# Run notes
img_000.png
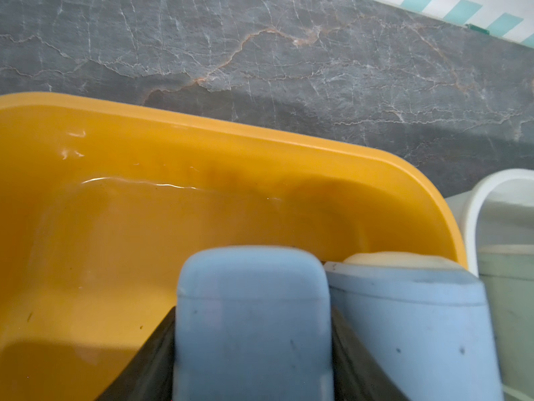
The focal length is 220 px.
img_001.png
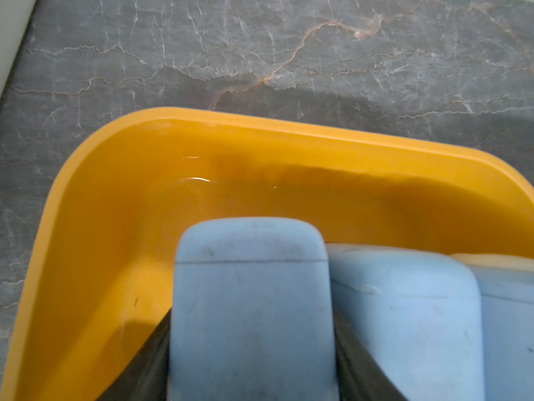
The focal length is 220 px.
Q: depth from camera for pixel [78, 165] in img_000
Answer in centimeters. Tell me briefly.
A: Somewhere near 12.3 centimetres.
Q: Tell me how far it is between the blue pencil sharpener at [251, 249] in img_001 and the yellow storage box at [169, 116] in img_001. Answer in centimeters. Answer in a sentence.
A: I get 7.3 centimetres.
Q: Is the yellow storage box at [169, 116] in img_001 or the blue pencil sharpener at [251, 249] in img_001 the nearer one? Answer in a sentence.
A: The blue pencil sharpener is closer to the camera.
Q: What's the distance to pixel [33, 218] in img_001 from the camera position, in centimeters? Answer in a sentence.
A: Its depth is about 13.8 centimetres.
